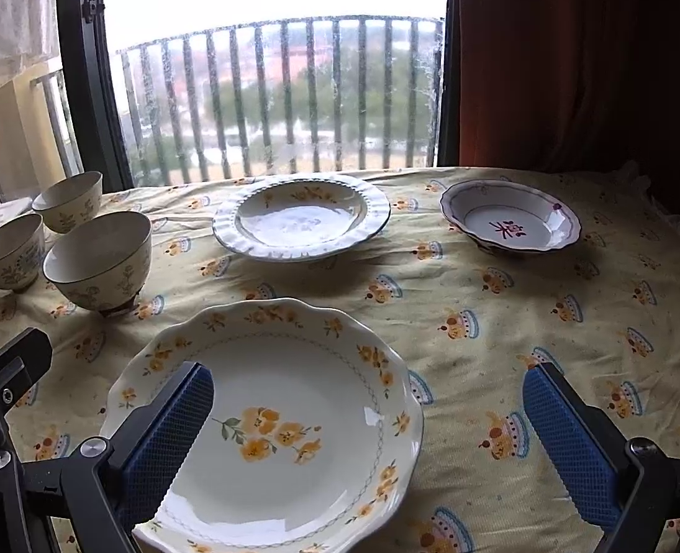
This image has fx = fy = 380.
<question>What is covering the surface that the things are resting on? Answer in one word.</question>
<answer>Tablecloth</answer>
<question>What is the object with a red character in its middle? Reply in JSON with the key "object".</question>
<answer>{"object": "dish"}</answer>
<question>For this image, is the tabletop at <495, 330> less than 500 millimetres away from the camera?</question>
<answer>yes</answer>
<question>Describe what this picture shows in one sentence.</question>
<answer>A gripper with two blue-padded fingers is held over a patterned cloth set with decorated plates and bowls, in front of a window with a railing outside.</answer>
